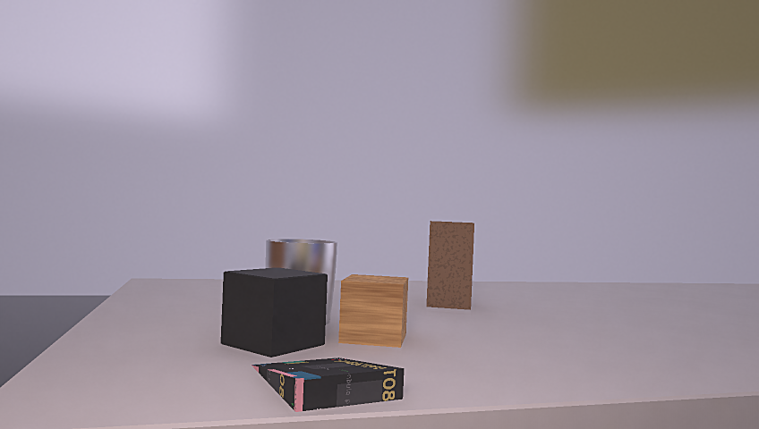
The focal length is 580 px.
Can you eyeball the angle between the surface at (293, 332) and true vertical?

Approximately 0°

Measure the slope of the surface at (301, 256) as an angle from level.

Approximately 89°

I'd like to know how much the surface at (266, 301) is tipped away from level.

Approximately 90°

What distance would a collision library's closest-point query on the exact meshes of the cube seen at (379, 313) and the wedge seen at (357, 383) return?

Approximately 5 centimeters

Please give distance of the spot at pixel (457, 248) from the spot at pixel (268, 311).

Approximately 31 centimeters

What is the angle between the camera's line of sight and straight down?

Approximately 90°

